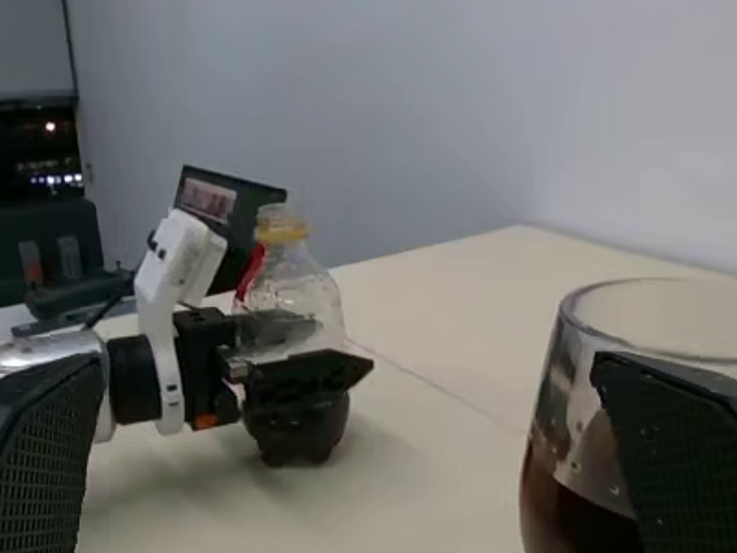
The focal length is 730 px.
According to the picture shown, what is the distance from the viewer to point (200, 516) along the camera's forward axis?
0.399 meters

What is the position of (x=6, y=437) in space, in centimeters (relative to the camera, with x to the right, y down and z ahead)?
(-3.6, 1.6, 6.8)

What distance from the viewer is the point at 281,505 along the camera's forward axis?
411mm

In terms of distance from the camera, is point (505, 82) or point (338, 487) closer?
point (338, 487)

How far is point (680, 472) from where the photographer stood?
0.087 m

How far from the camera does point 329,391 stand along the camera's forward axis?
0.420 m

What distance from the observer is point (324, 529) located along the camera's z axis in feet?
1.283

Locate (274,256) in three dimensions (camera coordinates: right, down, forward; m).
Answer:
(-0.055, -0.012, 0.423)

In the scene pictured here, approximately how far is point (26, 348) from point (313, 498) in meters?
0.182

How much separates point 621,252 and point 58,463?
2.869ft

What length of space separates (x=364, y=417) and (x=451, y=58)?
66.7cm

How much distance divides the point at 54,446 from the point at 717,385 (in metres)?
0.076

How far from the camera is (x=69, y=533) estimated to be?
0.268ft

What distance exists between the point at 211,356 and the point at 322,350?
6.3 cm

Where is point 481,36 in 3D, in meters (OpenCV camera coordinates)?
(0.145, -0.314, 0.988)

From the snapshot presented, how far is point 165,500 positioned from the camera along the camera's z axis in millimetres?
413

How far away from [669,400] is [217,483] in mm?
381

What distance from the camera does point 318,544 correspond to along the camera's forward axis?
1.242 ft

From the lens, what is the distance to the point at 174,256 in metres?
0.381

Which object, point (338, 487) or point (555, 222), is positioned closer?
point (338, 487)
